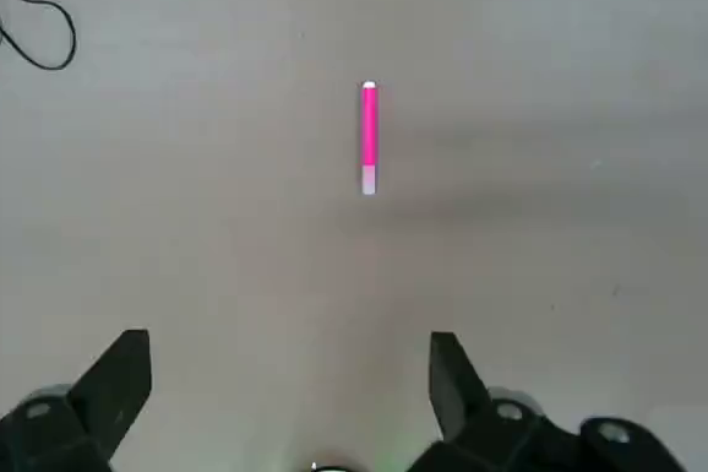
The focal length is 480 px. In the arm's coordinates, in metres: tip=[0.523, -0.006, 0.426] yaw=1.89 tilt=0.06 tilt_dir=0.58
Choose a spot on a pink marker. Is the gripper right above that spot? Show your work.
Pink marker: at (369, 88)
Going straight down, the gripper lands at: (311, 161)
Offset right in the image ≈ 0.067 m
Offset up in the image ≈ 0.085 m
Image right, in the arm's axes = (cos(yaw), sin(yaw)) = (cos(1.89), sin(1.89)) = (-0.314, 0.949)
Image up, in the arm's axes = (-sin(yaw), cos(yaw)) = (-0.949, -0.314)
Move = offset right × image right + offset up × image up = 0.067 × (-0.314, 0.949) + 0.085 × (-0.949, -0.314) = (-0.102, 0.037) m
Target = tip + move = (0.523, -0.006) + (-0.102, 0.037) = (0.421, 0.031) m
Length of the move = √((-0.102)² + 0.037²) = 0.109 m
Lined up (within 0.02 m)? 0.109 ≥ 0.02, so no
